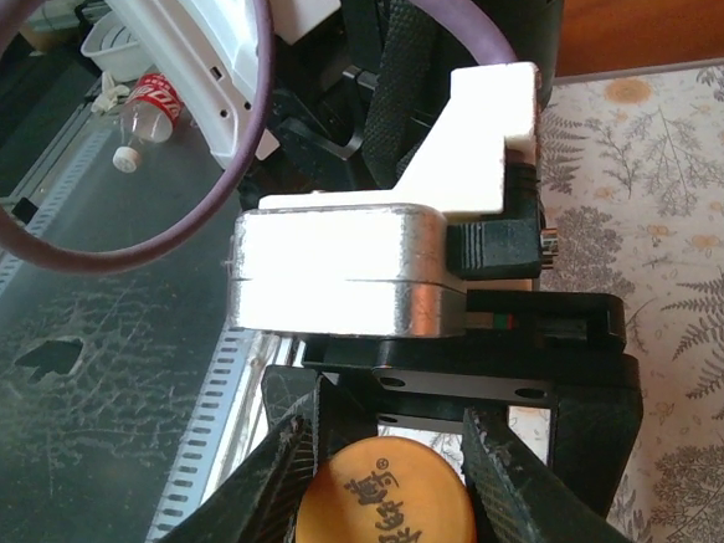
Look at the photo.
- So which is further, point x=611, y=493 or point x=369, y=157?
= point x=369, y=157
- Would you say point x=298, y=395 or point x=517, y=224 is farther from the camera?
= point x=298, y=395
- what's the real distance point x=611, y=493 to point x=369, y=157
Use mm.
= 121
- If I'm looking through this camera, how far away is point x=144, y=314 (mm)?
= 522
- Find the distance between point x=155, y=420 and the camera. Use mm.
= 442
